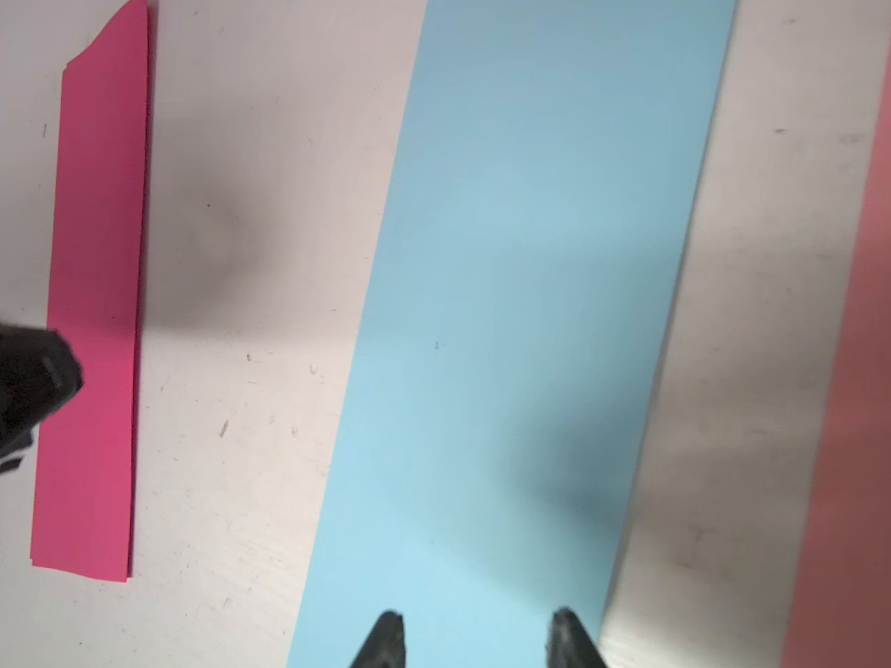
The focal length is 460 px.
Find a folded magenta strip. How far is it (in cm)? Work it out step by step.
Position in the image: (93, 319)
Opposite edges: (80, 575), (104, 27)
Apparent size = sqrt((104 - 80)^2 + (575 - 27)^2) = 549 px
Real size ≈ 30.0 cm
Depth = focal length * real size / apparent size = 460 * 30.0 / 549 = 25.1 cm
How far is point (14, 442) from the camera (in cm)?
11.8
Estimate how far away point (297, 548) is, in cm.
17.8
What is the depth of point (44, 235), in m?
0.299
